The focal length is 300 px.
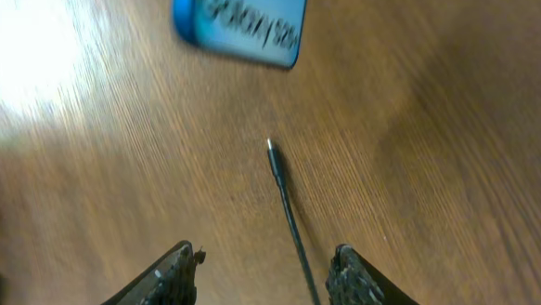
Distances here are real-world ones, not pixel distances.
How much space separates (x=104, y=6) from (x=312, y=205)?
0.695ft

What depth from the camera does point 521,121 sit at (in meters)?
0.216

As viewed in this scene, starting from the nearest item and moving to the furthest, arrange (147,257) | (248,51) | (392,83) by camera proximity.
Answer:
(248,51) < (147,257) < (392,83)

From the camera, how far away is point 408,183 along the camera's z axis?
8.17 inches

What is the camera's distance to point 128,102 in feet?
0.694

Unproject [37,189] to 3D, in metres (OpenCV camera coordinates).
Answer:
(-0.159, 0.025, 0.202)

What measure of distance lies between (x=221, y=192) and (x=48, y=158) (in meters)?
0.122

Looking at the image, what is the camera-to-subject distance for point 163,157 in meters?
0.206

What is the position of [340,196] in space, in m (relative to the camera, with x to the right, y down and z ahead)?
(0.047, 0.030, 0.205)

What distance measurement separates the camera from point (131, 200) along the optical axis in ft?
0.662

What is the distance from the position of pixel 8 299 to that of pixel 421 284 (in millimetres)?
267

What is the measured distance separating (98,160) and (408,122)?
0.716 ft

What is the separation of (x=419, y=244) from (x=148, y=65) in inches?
8.90

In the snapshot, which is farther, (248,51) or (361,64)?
(361,64)

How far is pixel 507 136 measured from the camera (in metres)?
0.214

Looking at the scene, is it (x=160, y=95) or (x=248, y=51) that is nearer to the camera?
(x=248, y=51)

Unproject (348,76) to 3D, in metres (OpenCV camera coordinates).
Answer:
(0.056, -0.055, 0.218)

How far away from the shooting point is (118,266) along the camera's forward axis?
0.196 meters

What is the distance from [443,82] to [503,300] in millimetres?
151

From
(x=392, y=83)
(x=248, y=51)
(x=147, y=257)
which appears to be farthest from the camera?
(x=392, y=83)

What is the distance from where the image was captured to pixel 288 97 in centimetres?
21.4

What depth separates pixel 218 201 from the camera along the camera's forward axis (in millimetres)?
203
